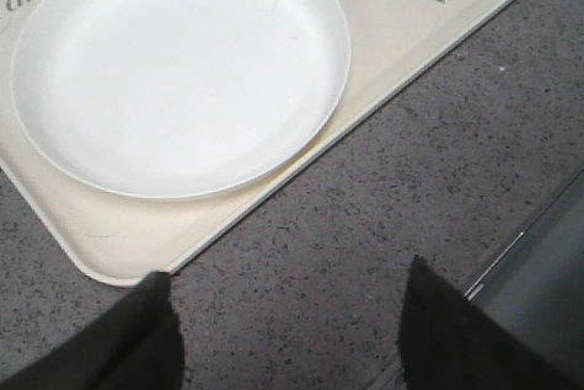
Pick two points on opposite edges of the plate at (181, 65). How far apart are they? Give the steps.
Real span ≈ 18.4 cm
Opposite edges: (11, 65), (348, 65)
Span in pixels = 348 - 11 = 337 px
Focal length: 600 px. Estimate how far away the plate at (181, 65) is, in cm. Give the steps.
Distance = focal length * real span / span in pixels = 600 * 18.4 / 337 = 32.8 cm
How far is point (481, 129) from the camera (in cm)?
32.3
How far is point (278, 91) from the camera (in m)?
0.335
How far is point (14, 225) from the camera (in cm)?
30.6
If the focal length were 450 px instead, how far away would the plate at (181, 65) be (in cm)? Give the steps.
Distance = focal length * real span / span in pixels = 450 * 18.4 / 337 = 24.6 cm
